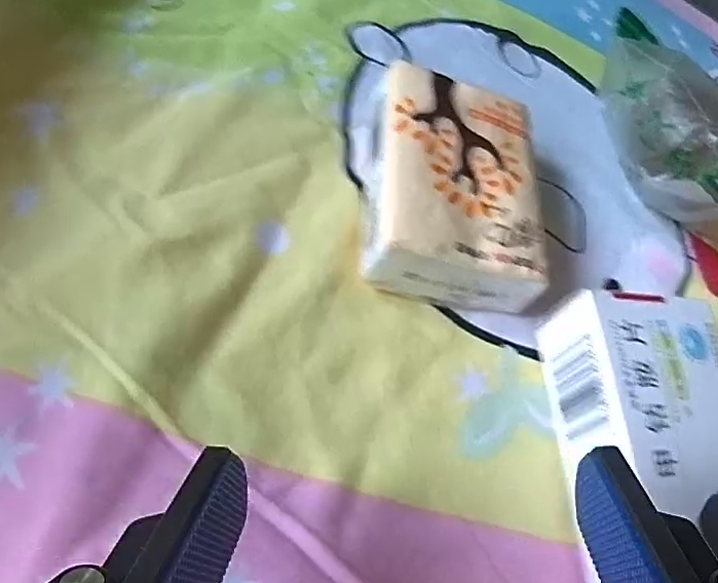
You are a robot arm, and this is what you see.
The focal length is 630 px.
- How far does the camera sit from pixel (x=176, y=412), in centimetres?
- 15.1 centimetres.
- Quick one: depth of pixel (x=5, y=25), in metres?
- 0.179 metres.
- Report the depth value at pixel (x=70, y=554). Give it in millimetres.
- 125 millimetres.
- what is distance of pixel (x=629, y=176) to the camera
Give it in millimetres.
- 238 millimetres.
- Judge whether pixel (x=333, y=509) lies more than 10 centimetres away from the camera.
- Yes.
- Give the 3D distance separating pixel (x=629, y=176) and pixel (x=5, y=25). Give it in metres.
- 0.244 metres.
